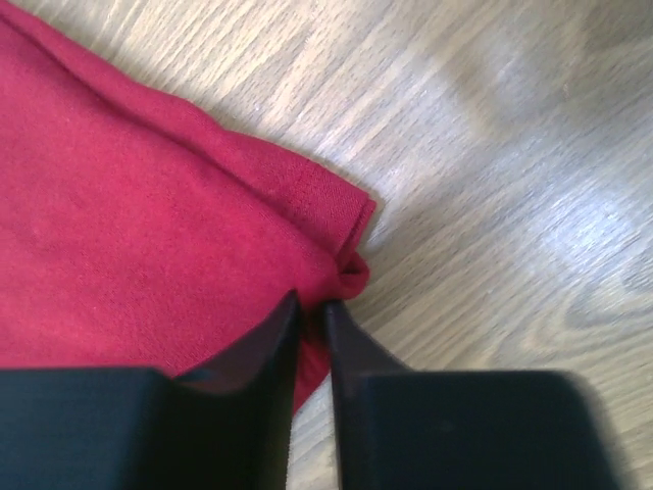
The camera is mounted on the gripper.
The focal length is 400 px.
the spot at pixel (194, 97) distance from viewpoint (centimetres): 15.5
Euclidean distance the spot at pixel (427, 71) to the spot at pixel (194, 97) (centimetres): 8.8
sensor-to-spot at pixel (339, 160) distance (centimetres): 14.5
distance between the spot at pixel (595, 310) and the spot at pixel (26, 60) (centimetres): 21.7
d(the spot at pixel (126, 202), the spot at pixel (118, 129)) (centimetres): 2.7
